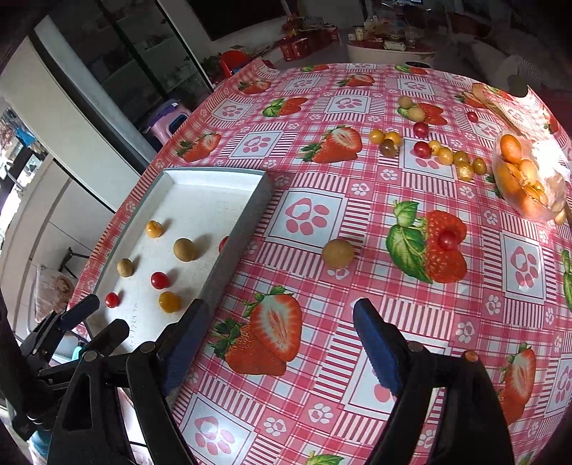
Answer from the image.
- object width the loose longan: 2.6 centimeters.
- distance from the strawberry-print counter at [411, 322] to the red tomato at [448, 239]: 7.9 centimeters.
